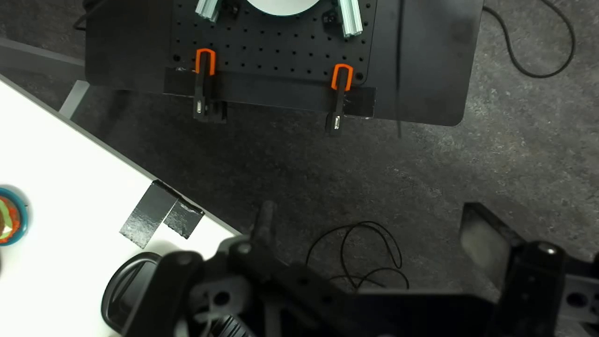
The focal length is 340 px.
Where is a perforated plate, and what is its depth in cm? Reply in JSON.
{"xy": [267, 42], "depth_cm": 51.9}
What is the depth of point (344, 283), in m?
1.393
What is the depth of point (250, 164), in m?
1.347
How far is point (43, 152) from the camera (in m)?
0.557
